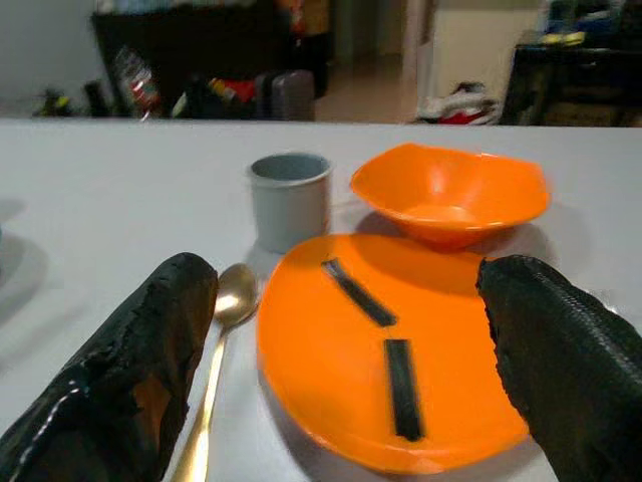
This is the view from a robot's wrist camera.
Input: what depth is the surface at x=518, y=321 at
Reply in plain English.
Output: Close to 83 millimeters.
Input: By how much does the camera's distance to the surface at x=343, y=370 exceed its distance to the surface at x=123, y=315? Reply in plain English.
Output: The surface at x=343, y=370 is farther by 208 millimeters.
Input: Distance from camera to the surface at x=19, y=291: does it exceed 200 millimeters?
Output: Yes.
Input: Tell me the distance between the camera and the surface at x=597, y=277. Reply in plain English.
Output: I'd estimate 353 millimeters.
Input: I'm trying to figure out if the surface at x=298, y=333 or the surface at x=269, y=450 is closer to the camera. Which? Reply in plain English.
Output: It looks like the surface at x=269, y=450 is nearer.
